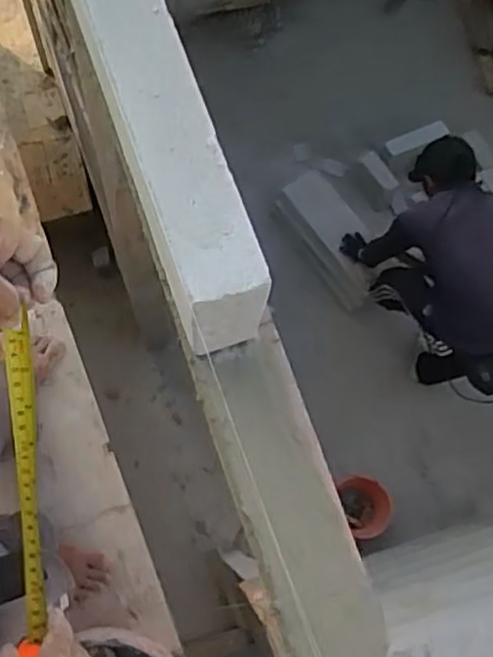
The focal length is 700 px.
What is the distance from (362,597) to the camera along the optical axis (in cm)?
73.9

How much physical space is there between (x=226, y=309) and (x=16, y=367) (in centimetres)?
22.4

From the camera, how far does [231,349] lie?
777mm

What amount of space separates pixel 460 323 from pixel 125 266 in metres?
1.139

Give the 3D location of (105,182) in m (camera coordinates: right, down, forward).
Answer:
(-0.348, -0.361, 1.707)

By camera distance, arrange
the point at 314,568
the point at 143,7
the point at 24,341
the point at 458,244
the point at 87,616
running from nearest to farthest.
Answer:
the point at 24,341 → the point at 143,7 → the point at 314,568 → the point at 87,616 → the point at 458,244

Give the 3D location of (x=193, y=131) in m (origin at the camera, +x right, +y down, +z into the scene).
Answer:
(-0.048, -0.177, 0.629)

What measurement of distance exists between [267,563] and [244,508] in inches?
2.36

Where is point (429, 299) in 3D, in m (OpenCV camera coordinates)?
(0.641, -0.103, 2.569)

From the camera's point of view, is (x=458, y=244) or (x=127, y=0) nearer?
(x=127, y=0)

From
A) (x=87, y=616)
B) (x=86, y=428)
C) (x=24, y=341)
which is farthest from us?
(x=86, y=428)

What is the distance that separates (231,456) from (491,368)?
1.854m

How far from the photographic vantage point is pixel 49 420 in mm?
1246

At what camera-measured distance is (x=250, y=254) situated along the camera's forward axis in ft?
1.996

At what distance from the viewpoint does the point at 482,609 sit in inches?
56.57

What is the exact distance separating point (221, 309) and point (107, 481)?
688mm

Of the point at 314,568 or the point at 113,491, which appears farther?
the point at 113,491

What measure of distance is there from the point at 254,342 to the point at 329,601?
281 millimetres

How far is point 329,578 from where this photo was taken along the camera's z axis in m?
0.736

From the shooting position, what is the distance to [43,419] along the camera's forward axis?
124.5cm

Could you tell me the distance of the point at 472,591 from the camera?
1642mm

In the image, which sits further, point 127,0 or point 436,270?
point 436,270

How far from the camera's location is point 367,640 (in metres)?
0.721
